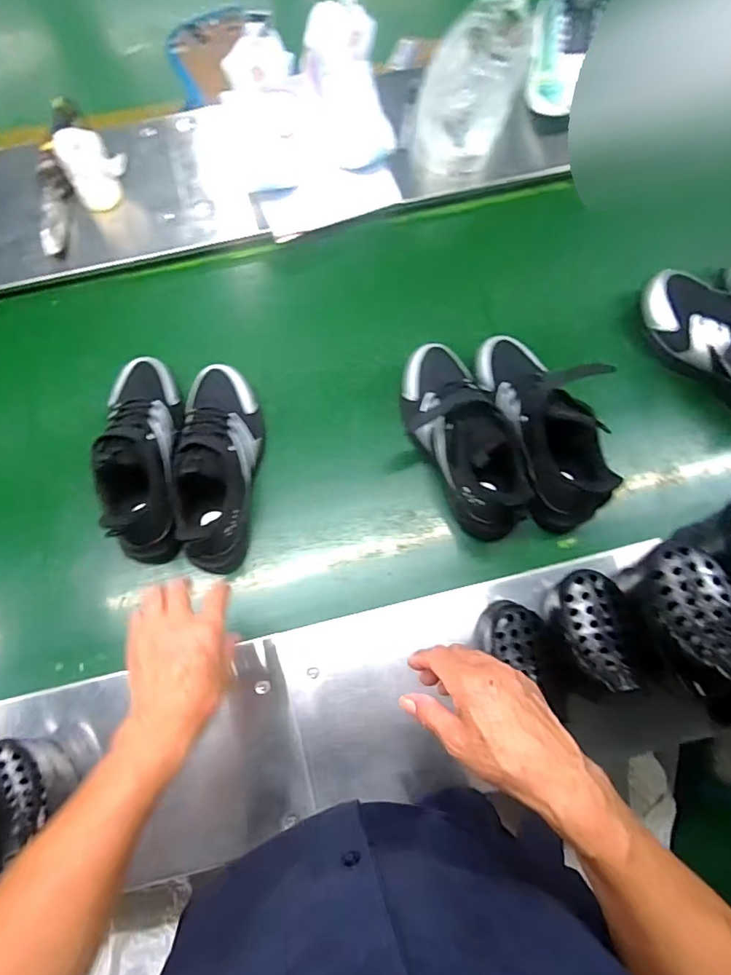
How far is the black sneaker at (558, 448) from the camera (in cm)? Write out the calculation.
Edges: (500, 335), (575, 529)
Real span across the line of sight ≈ 25.7 cm
Apparent span = sqrt((575 - 500)^2 + (529 - 335)^2) = 208 px
Focal length ≈ 510 px
Depth = focal length * real span / apparent span = 510 * 25.7 / 208 = 63.0 cm
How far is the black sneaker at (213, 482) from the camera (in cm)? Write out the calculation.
Edges: (230, 366), (200, 570)
Real span across the line of sight ≈ 26.0 cm
Apparent span = sqrt((230 - 200)^2 + (570 - 366)^2) = 206 px
Depth = focal length * real span / apparent span = 510 * 26.0 / 206 = 64.4 cm
